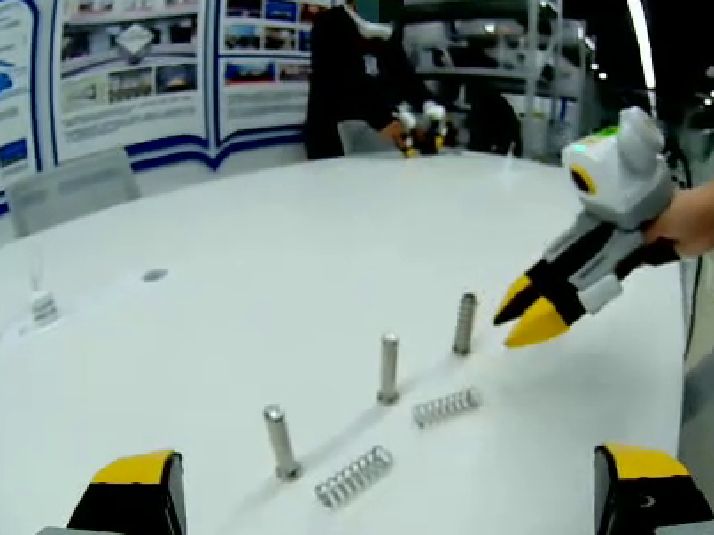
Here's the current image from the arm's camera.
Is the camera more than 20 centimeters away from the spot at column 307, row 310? Yep
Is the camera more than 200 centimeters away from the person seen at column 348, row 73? Nope
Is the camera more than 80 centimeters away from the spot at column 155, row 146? Yep
